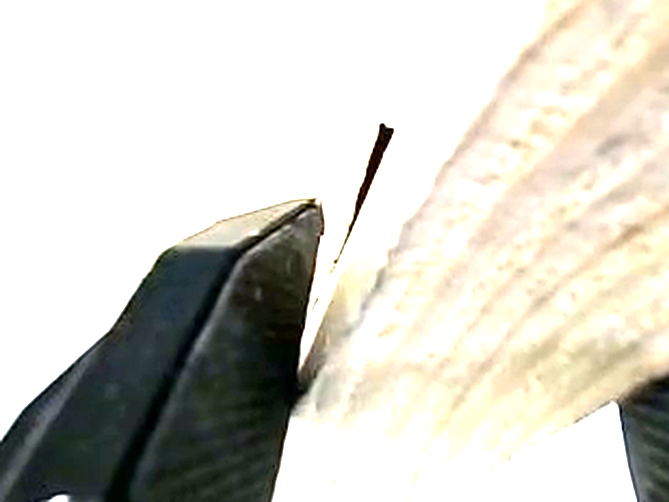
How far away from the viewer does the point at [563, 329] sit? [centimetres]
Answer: About 6.0 centimetres.
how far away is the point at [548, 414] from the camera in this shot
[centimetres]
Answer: About 6.9 centimetres.
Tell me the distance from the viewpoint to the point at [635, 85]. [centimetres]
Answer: About 4.5 centimetres.
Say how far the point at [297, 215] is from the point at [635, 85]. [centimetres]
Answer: About 4.5 centimetres.
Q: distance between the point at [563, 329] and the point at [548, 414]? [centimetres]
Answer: About 1.3 centimetres.
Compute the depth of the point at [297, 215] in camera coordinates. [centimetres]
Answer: About 8.0 centimetres.
